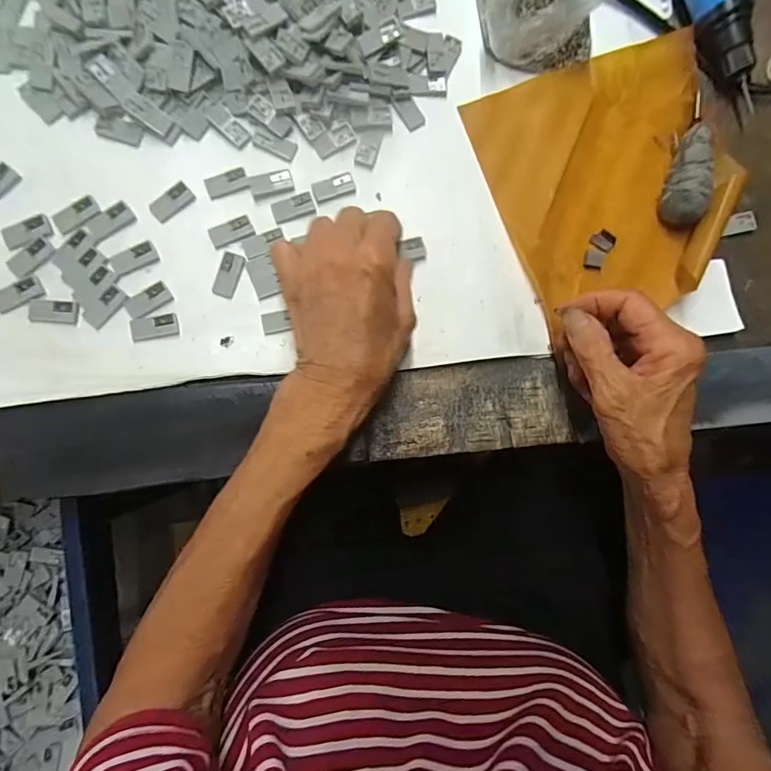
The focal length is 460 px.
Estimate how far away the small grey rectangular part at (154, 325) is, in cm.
28.6
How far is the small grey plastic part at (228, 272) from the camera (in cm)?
29.5
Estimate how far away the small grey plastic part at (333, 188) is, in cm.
30.8
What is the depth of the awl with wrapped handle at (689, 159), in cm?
31.6
